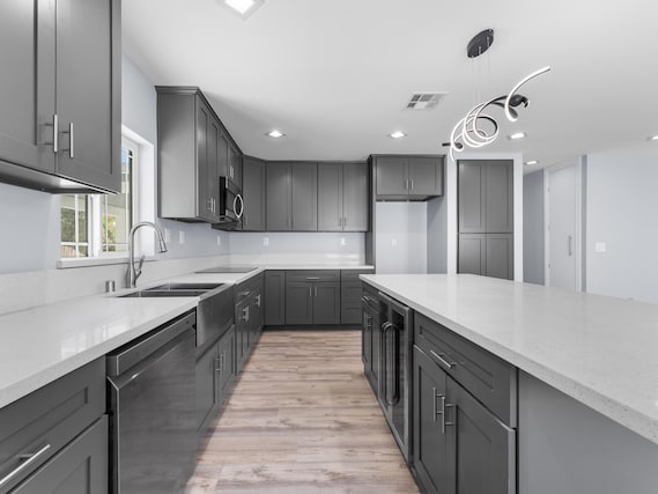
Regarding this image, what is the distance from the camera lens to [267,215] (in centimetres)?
478

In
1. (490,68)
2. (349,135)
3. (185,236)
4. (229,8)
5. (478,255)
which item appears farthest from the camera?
(478,255)

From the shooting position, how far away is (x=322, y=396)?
2.49 metres

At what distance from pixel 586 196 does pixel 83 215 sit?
622 cm

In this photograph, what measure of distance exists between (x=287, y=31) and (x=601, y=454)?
226 cm

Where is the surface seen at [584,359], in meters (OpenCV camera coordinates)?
(0.54, 0.24, 0.71)

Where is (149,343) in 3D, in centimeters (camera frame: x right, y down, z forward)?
(-63, 34, 110)

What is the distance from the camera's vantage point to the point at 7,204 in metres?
1.24

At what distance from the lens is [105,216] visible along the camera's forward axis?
2.05 meters

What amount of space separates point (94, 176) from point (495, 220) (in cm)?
477

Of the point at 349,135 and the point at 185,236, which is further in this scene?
the point at 349,135

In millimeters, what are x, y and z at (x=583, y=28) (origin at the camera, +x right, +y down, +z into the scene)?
(1493, -1287, 1959)

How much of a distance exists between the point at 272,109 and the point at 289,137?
790mm

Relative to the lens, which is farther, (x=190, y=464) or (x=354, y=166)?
(x=354, y=166)

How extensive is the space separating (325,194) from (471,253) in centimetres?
226

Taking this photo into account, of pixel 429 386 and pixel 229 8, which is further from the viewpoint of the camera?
pixel 229 8

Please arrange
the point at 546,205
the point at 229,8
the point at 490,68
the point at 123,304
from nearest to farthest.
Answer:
the point at 123,304
the point at 229,8
the point at 490,68
the point at 546,205

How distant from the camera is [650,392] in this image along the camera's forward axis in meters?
0.56

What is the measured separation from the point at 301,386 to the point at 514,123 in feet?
11.2

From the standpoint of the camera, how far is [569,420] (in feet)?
2.53

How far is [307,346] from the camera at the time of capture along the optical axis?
377 cm

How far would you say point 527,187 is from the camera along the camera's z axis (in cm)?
617

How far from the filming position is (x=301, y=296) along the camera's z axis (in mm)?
4444
